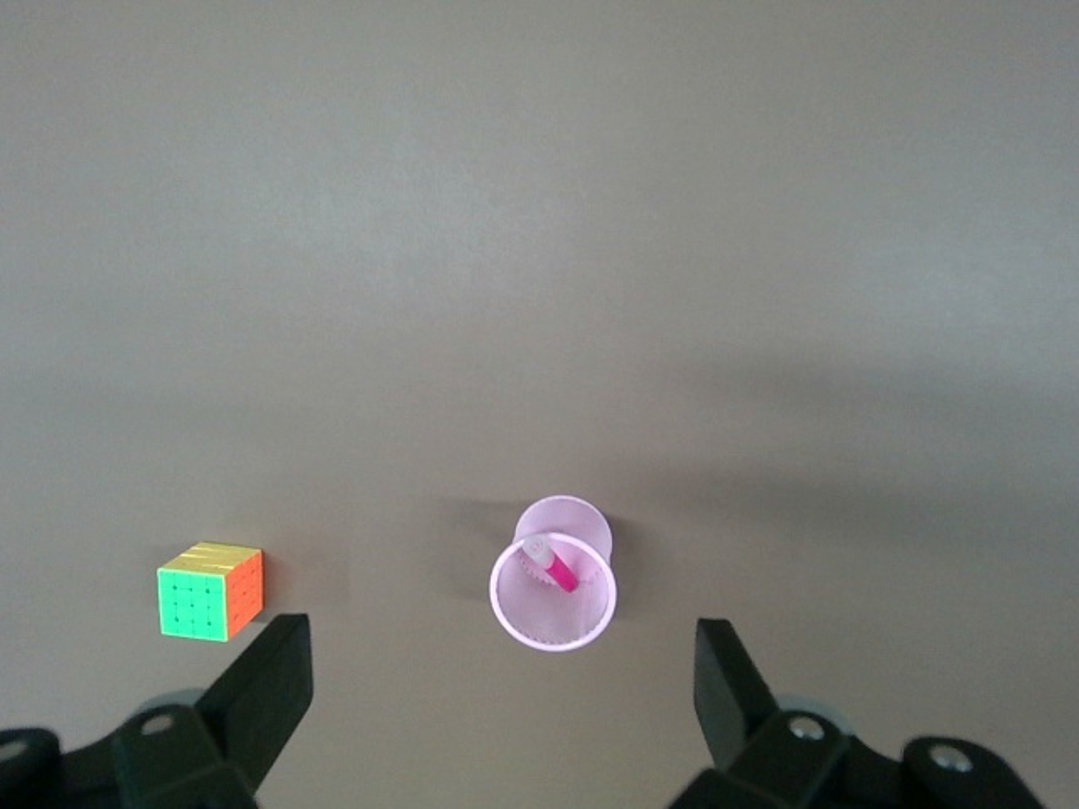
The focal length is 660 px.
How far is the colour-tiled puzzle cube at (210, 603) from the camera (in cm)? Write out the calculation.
Actual span ≈ 8.6 cm
Edge pixels: (210, 543), (210, 641)
Span in the image = 641 - 543 = 98 px
Distance = focal length · actual span / span in the image = 660 · 8.6 / 98 = 57.9 cm
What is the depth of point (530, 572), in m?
0.55
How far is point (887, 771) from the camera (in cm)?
10.1
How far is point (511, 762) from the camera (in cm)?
60.3
